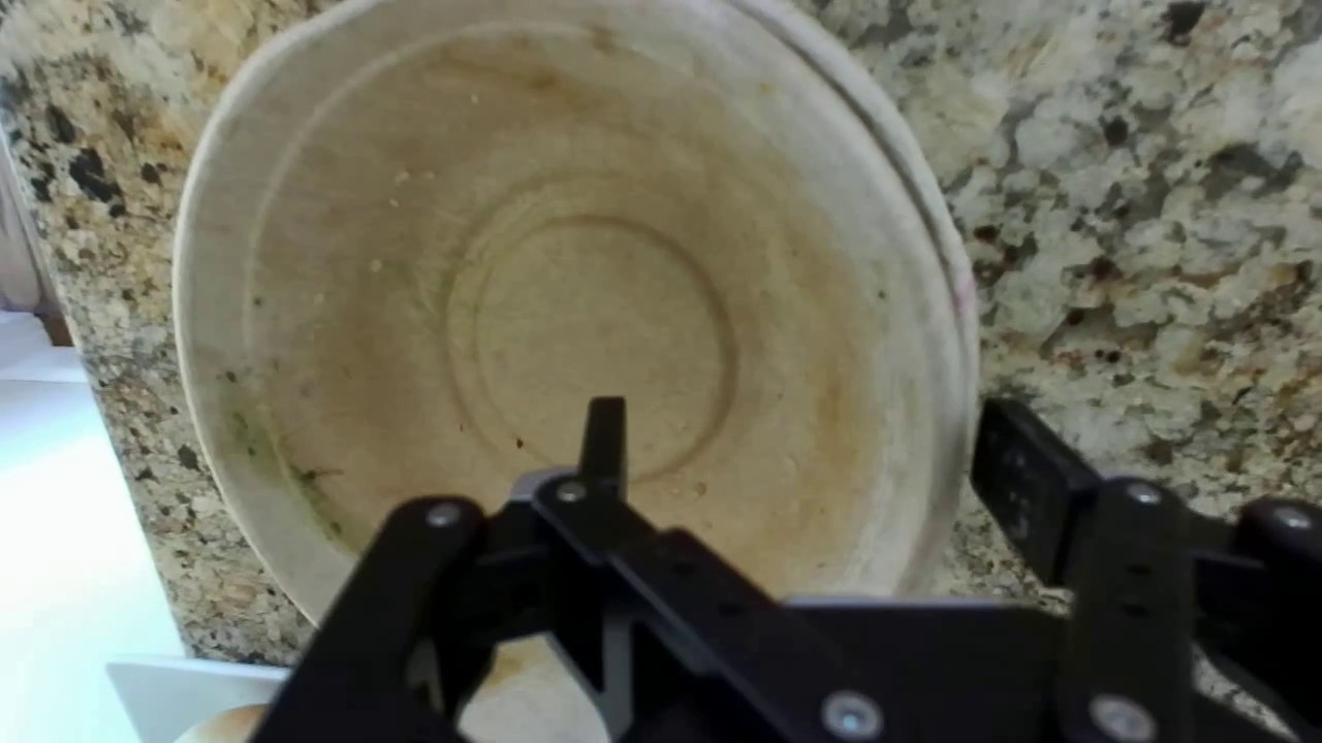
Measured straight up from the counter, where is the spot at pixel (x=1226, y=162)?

approximately 0.0 in

